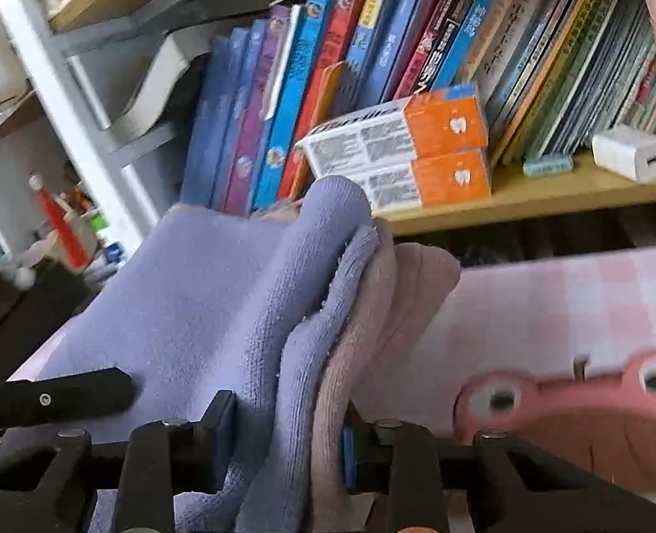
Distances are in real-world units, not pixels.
How far is it from the point at (453, 68) over to the point at (622, 166)? 15.5 cm
How far would I have to move to get from the point at (590, 69) to the point at (561, 480) in a straight line? 35.2 cm
How far from the camera would you say the point at (453, 13) is? 32.7 cm
Please give distance of the point at (327, 28) from the point at (474, 76). 13.2 cm
What's the z-distance of the point at (590, 69) from the camera? 31.0 cm
